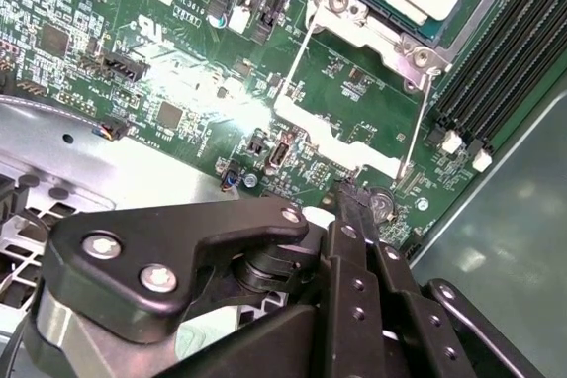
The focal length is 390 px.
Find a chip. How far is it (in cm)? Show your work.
Location: (53, 42)
Edges: (48, 52), (59, 29)
Apparent span = √((59 − 48)² + (52 − 29)²) = 25 px
Real span ≈ 1.2 cm
Distance from the camera = focal length × real span ÷ apparent span = 390 × 1.2 ÷ 25 = 18.7 cm
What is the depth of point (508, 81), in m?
0.193
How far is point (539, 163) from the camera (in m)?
0.187
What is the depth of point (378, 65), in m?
0.190
